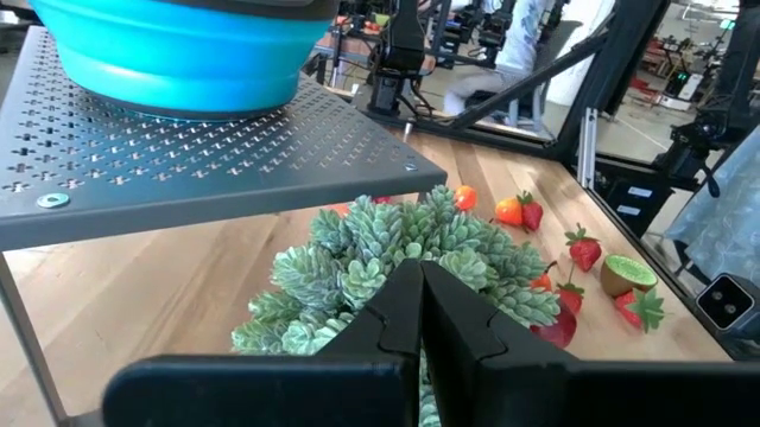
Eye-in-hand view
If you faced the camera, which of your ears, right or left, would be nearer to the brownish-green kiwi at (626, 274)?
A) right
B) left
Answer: B)
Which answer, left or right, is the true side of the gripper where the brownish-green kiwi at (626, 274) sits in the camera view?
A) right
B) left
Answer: A)
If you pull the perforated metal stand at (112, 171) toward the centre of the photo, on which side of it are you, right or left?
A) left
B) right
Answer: B)
